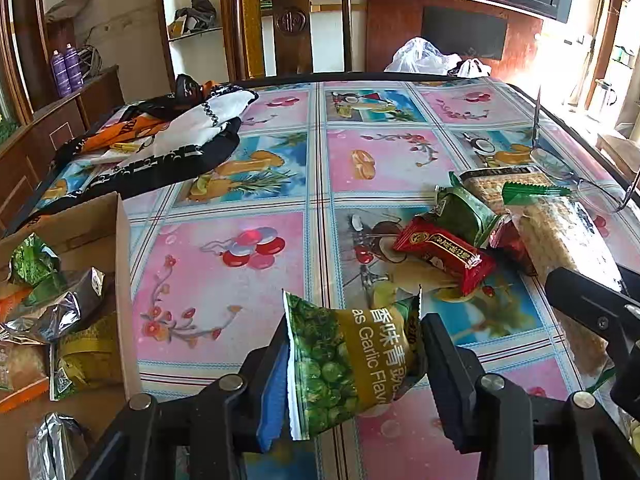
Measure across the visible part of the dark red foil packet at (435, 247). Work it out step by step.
Physical size: about 6.6 cm
Edges: (405, 227), (482, 280)
Size in the image = sqrt((482 - 405)^2 + (280 - 227)^2) = 93 px
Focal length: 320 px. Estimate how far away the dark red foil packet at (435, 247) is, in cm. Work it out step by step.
Distance = focal length * physical size / size in the image = 320 * 6.6 / 93 = 22.7 cm
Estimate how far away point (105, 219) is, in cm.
20.6
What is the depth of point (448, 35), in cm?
134.8
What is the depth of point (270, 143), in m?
0.330
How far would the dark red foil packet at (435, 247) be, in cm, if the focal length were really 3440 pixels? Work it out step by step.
Distance = focal length * physical size / size in the image = 3440 * 6.6 / 93 = 244.1 cm
